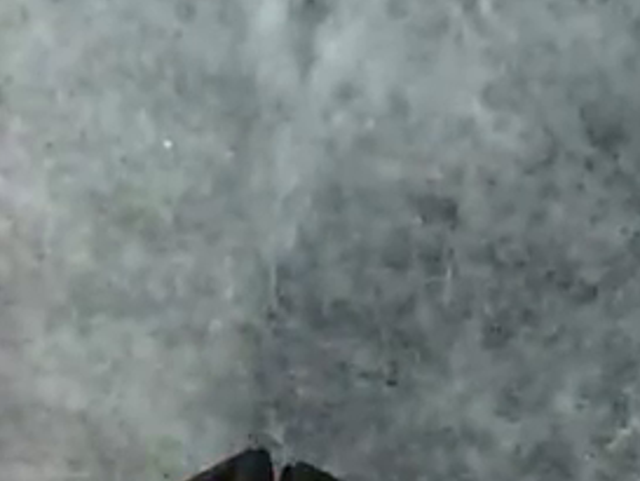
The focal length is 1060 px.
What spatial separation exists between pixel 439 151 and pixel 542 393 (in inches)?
1.29

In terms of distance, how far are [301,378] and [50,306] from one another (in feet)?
0.10

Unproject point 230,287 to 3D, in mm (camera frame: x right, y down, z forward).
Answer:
(-11, 6, 128)

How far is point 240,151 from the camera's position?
0.418ft

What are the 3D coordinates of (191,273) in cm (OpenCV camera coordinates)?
(-1.5, 0.4, 12.8)

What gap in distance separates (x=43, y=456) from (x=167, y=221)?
0.03 m

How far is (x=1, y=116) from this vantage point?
126 millimetres

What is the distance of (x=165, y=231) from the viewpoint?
0.418 feet

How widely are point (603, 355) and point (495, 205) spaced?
2.3cm

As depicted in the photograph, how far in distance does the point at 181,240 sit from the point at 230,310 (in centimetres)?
1.0

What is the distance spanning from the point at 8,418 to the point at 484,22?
0.07 metres

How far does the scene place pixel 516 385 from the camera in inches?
5.18

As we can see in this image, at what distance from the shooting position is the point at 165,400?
0.13 metres

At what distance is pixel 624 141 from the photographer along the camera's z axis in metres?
0.13

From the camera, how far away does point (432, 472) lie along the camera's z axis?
5.17 inches

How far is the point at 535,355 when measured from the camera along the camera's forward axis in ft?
0.43

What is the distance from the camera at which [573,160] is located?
0.428ft

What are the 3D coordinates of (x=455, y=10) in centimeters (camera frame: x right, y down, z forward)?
(1.6, -2.7, 12.8)
